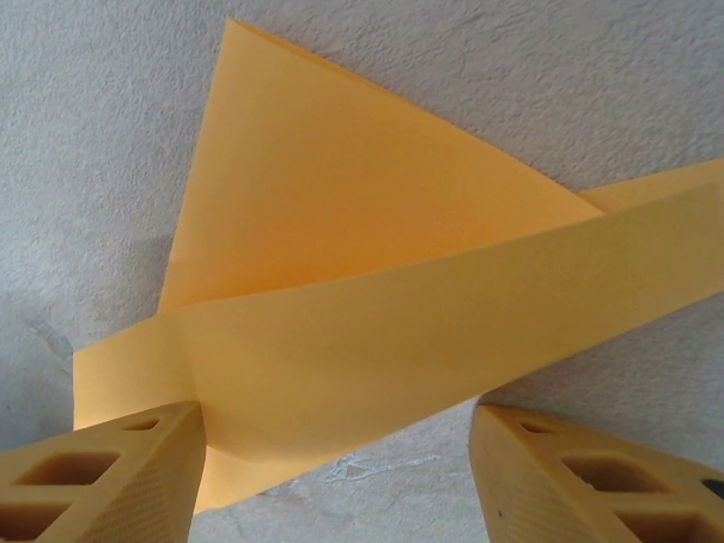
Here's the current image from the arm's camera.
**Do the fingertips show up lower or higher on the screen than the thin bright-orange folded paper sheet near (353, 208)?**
Lower

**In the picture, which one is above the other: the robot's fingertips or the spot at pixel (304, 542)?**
The robot's fingertips

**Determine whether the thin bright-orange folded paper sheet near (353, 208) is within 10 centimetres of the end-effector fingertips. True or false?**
True

